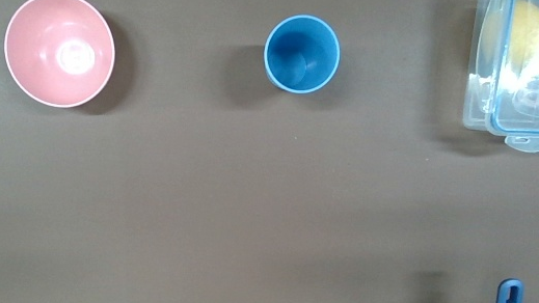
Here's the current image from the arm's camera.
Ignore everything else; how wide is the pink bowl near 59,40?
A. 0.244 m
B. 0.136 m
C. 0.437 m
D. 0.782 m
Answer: B
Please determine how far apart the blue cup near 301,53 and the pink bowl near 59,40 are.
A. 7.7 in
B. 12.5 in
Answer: B
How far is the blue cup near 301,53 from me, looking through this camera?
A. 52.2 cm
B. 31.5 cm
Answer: A
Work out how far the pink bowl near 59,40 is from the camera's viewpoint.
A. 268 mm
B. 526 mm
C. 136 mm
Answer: B
